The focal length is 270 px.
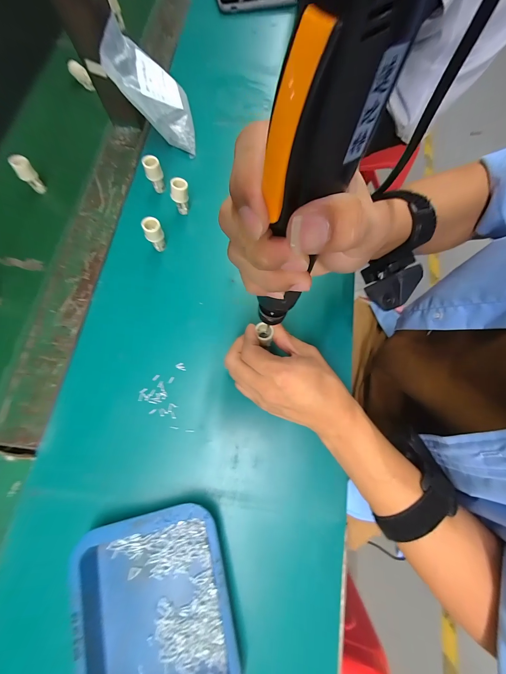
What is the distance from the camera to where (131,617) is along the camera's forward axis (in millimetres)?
224

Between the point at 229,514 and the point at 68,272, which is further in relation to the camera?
the point at 68,272

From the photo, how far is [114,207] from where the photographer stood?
0.344 meters

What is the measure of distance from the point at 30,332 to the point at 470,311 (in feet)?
1.547

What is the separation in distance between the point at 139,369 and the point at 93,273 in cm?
13.1

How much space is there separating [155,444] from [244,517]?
4.42 inches

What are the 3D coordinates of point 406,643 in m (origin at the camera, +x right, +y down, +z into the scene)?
(0.672, 1.344, 1.166)

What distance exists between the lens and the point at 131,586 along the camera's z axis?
0.231m

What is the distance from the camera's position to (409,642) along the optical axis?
1.167 m

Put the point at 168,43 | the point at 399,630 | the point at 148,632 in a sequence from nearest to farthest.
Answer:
1. the point at 148,632
2. the point at 168,43
3. the point at 399,630

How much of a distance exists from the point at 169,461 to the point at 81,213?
319 millimetres

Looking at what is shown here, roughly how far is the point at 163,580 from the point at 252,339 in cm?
22.6

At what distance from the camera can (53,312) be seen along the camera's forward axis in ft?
0.993

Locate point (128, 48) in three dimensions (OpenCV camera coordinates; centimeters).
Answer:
(-14.7, -34.1, 31.4)

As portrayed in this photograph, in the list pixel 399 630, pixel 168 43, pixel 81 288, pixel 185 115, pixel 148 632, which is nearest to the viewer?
pixel 148 632

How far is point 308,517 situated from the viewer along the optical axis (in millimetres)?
260

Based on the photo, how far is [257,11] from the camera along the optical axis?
0.461 metres

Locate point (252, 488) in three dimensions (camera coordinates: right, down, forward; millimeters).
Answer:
(0, 149, 260)

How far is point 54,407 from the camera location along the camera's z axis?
0.272 meters

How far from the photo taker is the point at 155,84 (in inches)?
13.09

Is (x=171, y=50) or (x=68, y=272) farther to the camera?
(x=171, y=50)

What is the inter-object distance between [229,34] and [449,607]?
2.593 feet

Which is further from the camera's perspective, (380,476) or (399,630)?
(399,630)
